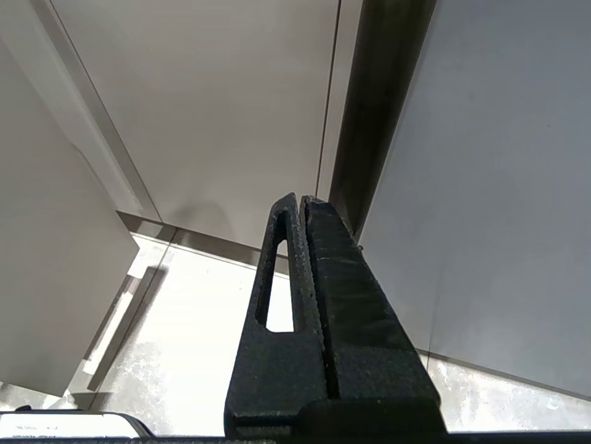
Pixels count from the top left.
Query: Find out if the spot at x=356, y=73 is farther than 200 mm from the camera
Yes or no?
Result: yes
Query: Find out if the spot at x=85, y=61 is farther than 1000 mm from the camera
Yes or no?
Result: no
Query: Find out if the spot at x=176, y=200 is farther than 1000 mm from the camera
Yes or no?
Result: no
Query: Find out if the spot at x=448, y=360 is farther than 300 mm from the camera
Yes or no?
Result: yes
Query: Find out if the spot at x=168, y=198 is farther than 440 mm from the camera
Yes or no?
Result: yes
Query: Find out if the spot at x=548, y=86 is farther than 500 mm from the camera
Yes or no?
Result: no
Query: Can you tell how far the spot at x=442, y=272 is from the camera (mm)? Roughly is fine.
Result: 478 mm
